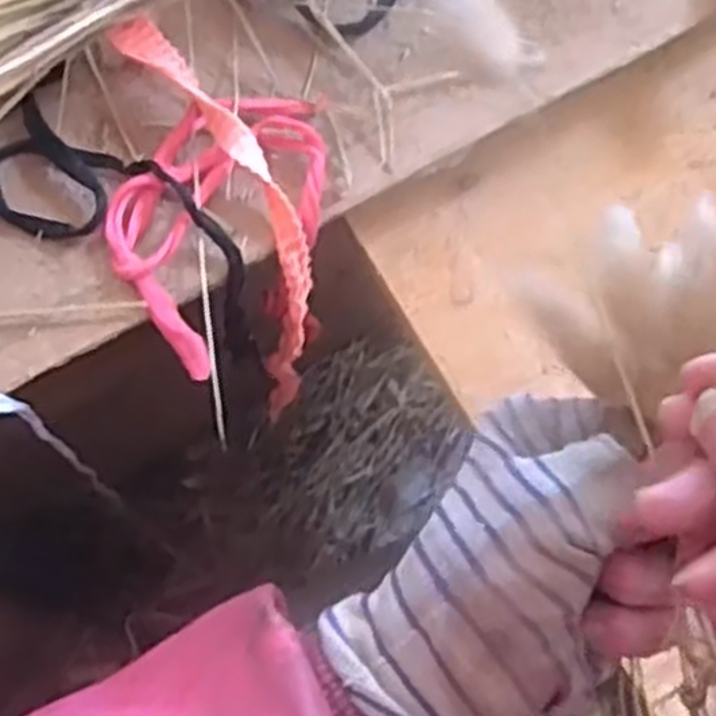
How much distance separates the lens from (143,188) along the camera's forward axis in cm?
39.3

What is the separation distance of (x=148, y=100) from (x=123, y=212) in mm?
56

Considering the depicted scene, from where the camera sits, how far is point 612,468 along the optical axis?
297 mm

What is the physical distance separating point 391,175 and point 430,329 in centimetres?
6.6

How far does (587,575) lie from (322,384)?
0.65 meters

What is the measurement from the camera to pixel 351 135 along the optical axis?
1.369ft

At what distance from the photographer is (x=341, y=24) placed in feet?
1.40

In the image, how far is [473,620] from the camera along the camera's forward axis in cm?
29.5

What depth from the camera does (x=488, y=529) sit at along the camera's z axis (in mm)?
292

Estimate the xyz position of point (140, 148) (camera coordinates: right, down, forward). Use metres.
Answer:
(-0.088, -0.085, 0.405)

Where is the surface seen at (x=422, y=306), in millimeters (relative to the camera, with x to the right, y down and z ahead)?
(26, -22, 434)

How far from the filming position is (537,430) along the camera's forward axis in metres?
0.31

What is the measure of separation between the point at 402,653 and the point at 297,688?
1.24 inches

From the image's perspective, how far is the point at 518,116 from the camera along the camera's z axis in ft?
1.42

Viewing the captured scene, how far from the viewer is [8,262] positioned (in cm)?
38.6

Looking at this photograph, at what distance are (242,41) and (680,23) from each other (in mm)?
189

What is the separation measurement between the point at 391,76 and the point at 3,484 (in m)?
0.38

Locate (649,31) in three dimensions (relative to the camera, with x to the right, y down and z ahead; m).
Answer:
(0.124, -0.140, 0.447)
